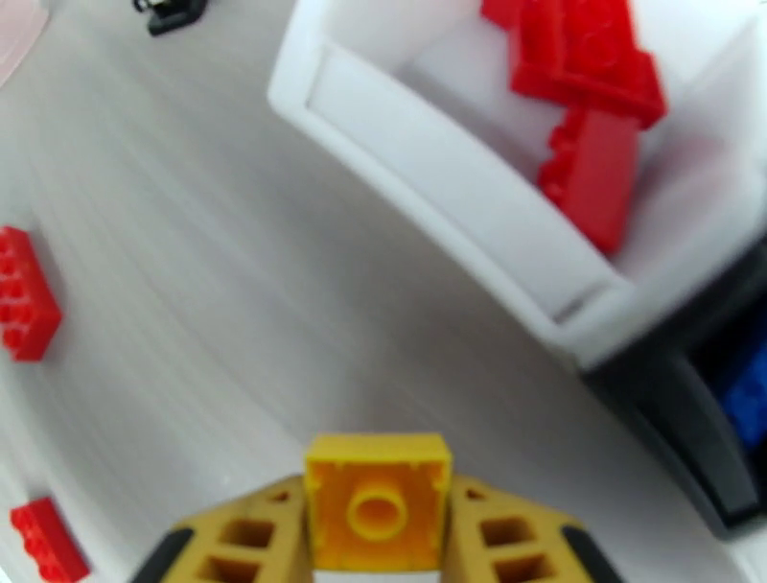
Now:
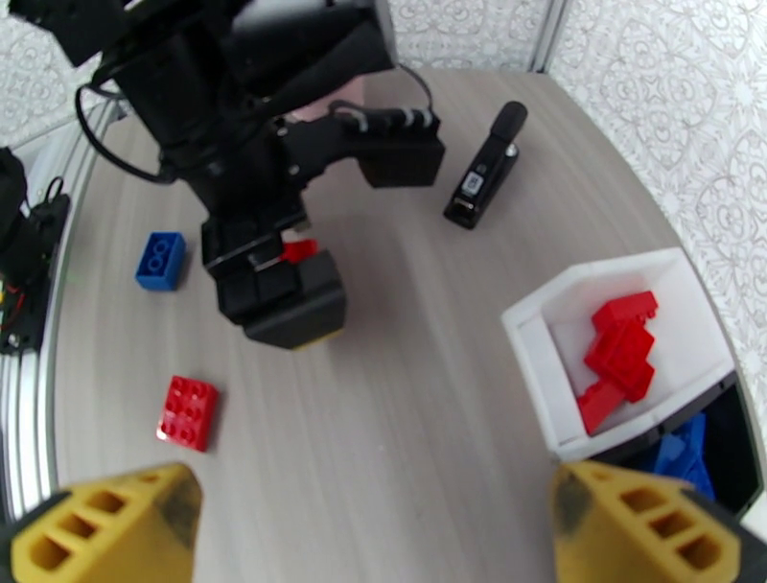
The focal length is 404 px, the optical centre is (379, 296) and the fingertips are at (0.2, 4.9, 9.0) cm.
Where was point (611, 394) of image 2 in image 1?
[609, 131]
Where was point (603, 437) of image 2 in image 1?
[666, 267]
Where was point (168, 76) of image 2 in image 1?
out of view
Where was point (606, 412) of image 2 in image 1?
[622, 175]
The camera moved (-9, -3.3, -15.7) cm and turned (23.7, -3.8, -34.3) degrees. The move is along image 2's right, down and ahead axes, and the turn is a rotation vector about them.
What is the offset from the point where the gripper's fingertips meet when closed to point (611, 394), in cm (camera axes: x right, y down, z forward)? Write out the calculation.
Match in image 1: (609, 131)
Lens distortion: too large to triangulate
Depth by eye ≈ 25.5 cm
Right of the camera ≈ 17.3 cm
Down from the camera ≈ 7.4 cm
Offset = (right, down, depth) - fingertips = (17.3, 7.4, 25.5) - (0.2, 4.9, 9.0) = (17.1, 2.5, 16.5) cm
Would closing now pinch that exact spot? no
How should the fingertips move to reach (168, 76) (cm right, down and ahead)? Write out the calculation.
Match in image 1: out of view, so can't triangulate
Depth by eye ≈ 12.4 cm
Right of the camera ≈ -8.5 cm
Down from the camera ≈ -8.8 cm
Offset = (right, down, depth) - fingertips = (-8.5, -8.8, 12.4) - (0.2, 4.9, 9.0) = (-8.7, -13.7, 3.4) cm
Would closing now pinch that exact spot? no
